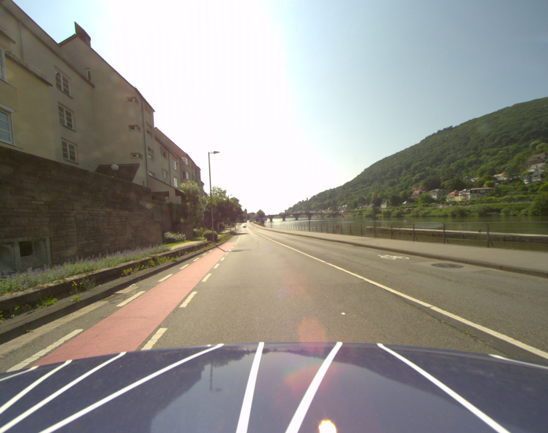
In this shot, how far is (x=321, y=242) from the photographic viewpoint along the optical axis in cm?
1949

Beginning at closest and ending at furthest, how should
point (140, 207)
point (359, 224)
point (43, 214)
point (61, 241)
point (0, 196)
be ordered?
1. point (0, 196)
2. point (43, 214)
3. point (61, 241)
4. point (140, 207)
5. point (359, 224)

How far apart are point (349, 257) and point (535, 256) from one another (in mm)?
6042

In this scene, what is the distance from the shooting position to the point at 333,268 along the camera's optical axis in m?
8.48

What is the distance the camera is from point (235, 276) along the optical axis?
7.29 meters

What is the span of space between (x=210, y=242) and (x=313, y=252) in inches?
368

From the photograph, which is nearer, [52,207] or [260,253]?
[52,207]

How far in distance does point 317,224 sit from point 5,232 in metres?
28.7

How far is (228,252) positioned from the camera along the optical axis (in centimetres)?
1439

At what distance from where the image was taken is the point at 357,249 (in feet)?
46.0

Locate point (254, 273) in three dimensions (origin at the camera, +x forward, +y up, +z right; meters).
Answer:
(7.77, -1.96, -0.68)

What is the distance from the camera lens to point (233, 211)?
47.6 metres

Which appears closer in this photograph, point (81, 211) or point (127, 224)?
point (81, 211)

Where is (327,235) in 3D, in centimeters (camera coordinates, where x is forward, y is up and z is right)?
(2455, -201, 558)

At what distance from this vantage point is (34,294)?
417 cm

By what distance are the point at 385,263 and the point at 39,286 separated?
10.4 meters

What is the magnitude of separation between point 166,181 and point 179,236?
1188 cm

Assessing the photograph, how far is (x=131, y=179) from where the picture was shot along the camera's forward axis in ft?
66.5

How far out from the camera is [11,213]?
21.8ft

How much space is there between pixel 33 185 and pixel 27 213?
1.03m

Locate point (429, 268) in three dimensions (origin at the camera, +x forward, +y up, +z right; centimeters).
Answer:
(819, -183, 536)

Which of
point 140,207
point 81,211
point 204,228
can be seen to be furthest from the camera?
point 204,228

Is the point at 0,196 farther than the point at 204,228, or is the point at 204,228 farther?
the point at 204,228
